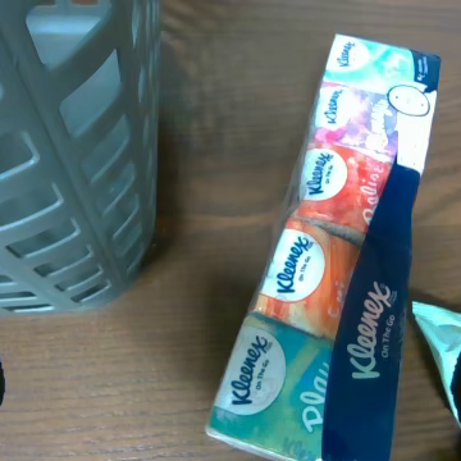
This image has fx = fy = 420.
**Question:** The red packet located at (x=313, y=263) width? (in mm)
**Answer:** 37

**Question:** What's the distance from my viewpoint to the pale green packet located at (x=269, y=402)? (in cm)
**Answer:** 16.9

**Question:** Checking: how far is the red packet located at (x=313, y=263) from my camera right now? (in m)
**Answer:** 0.196

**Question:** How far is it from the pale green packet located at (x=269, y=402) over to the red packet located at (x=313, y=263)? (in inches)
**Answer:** 2.6

